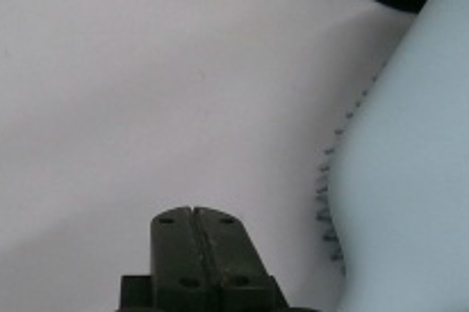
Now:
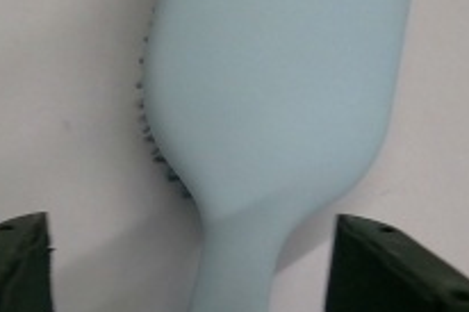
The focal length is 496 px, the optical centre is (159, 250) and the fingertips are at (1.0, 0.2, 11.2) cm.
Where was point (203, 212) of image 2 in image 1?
[350, 278]
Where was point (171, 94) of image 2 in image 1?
[357, 170]
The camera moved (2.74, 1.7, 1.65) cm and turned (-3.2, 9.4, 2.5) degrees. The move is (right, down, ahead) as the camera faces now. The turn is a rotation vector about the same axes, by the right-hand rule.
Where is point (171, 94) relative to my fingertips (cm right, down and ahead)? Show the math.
Same point in image 1: (357, 170)
Lens distortion: small
Corrected for the turn = (357, 170) rotated by (3.2, -9.4, -2.5) degrees = (265, 139)
Parallax in x = 265 - 171 = 94 px
Pixels from centre = 265 - 159 = 106 px
Depth = (focal length · move right - pixels from centre · move ahead) / parallax = (496 · 2.74 - 106 · 1.65) / 94 = (1359.04 - 174.9) / 94 = 1184.14 / 94 = 12.6 cm
Right of the camera = (x - centre x) · depth / focal length = (171 - 159) · 12.6 / 496 = 0.3 cm
Down from the camera = (y - centre y) · depth / focal length = (94 - 250) · 12.6 / 496 = -4.0 cm
Offset = (right, down, depth) - fingertips = (0.3, -4.0, 12.6) - (1.0, 0.2, 11.2) = (-0.7, -4.2, 1.4) cm
Would closing now pinch that exact spot? no
